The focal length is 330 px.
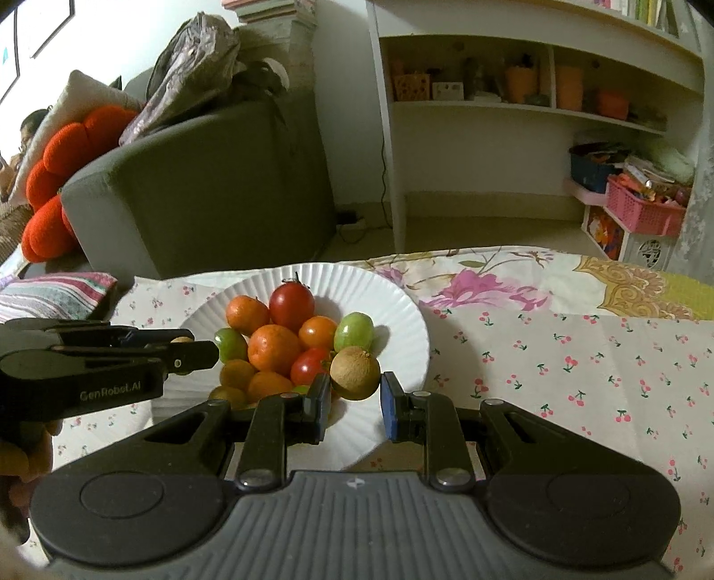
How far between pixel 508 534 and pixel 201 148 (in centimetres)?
55.9

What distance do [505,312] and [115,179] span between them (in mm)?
467

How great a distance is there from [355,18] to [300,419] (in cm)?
113.1

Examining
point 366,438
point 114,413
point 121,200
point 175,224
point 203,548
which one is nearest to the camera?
point 203,548

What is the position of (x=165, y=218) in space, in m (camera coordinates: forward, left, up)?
(0.394, 0.262, 0.118)

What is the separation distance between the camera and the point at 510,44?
71.6 centimetres

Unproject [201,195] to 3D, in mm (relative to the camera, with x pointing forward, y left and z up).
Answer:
(460, 241, 169)

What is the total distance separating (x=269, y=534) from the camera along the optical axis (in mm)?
41

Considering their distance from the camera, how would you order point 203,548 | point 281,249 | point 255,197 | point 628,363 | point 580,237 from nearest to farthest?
point 203,548
point 628,363
point 255,197
point 281,249
point 580,237

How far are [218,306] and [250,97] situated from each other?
1.817ft

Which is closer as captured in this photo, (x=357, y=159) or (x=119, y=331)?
(x=119, y=331)

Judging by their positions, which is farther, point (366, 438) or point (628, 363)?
point (628, 363)

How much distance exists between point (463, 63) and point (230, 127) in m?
0.765

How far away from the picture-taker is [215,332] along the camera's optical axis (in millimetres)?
275

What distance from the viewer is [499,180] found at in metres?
1.061

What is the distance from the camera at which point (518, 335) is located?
265 mm

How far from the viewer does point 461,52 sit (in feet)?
2.561

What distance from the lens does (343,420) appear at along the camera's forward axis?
0.200m

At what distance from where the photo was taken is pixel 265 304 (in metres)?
0.296

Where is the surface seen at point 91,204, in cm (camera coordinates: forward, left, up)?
(33.5, 36.5, 13.8)

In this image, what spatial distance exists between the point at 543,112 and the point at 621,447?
3.702 ft

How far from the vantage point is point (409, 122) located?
981mm

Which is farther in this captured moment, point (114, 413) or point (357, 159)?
point (357, 159)
